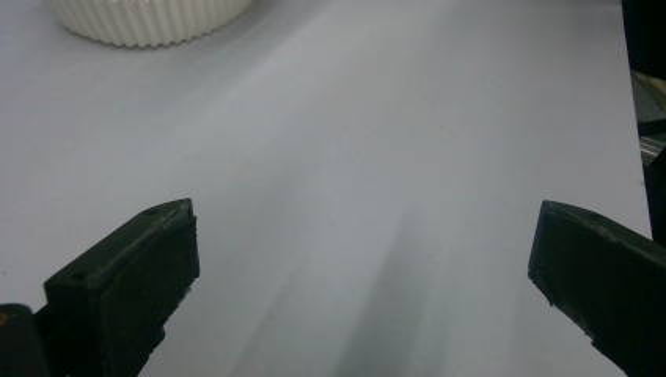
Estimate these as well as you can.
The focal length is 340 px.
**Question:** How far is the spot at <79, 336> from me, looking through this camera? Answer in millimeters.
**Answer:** The depth is 51 mm.

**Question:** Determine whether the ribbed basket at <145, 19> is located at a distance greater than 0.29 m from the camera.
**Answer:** nope

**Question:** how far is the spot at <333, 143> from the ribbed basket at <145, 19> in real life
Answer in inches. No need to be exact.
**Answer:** Roughly 5 in in a straight line.

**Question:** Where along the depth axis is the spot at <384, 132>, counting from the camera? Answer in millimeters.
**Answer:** Roughly 203 mm from the viewpoint.

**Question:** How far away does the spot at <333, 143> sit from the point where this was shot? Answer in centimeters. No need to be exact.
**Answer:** Depth: 19 cm.

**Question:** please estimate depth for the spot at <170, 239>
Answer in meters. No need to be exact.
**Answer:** Its depth is about 0.07 m.

